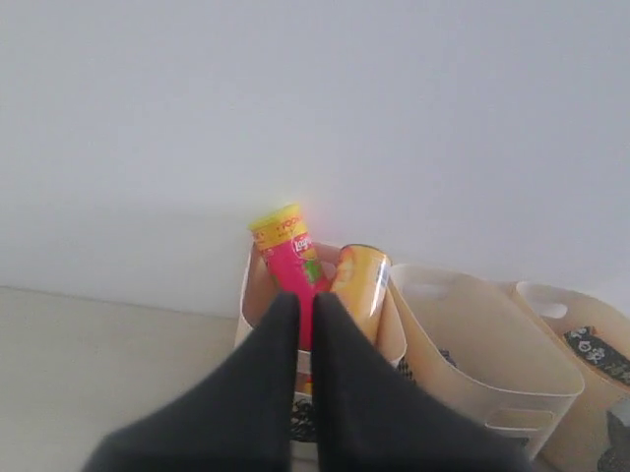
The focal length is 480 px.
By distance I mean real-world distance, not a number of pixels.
As the crow flies, pixel (x=491, y=416) to pixel (x=362, y=205) is 27.8 centimetres.
Looking through the camera, pixel (x=339, y=396) is about 7.2 centimetres away.
The direct distance between pixel (x=458, y=340) and pixel (x=242, y=310) works out to 37.4 centimetres.
The distance from the camera to pixel (x=388, y=99) is 56.5 centimetres.
From the lens, pixel (x=362, y=205) is about 62.5 centimetres away.
Pixel (x=491, y=416) has a depth from the camera of 48.8 centimetres.
